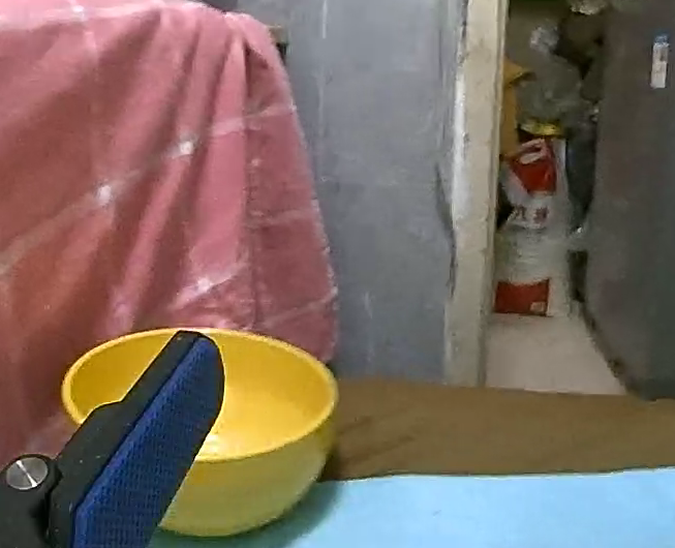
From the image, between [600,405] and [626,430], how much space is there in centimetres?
3.0

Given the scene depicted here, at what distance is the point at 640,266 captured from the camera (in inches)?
45.81

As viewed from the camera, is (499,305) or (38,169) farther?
(499,305)

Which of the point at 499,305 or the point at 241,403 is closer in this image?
the point at 241,403

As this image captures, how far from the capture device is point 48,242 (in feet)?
1.010

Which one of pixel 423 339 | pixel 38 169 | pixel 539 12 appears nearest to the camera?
pixel 38 169

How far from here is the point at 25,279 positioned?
0.291m

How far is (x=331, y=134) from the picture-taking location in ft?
2.377

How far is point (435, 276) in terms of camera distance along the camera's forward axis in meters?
0.762

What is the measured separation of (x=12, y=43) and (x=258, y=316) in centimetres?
41.1

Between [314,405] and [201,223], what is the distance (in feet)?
0.653

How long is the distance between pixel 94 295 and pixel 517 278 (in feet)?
4.675

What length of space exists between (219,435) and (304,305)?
0.317 metres

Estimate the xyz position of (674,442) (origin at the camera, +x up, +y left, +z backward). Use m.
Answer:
(-0.104, -0.184, -0.317)

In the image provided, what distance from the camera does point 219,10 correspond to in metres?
0.528

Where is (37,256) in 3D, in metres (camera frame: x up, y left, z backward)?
(0.002, 0.154, -0.299)

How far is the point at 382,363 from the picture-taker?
813 millimetres

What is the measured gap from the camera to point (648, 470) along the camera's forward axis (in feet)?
0.986

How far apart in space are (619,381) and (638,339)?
171 mm

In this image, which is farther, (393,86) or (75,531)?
(393,86)

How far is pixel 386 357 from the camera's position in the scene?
0.809 m

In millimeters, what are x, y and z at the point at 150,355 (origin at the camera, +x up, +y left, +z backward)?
(-49, 109, -357)

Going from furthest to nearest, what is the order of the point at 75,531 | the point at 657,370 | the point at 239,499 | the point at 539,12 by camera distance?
the point at 539,12 > the point at 657,370 > the point at 239,499 > the point at 75,531
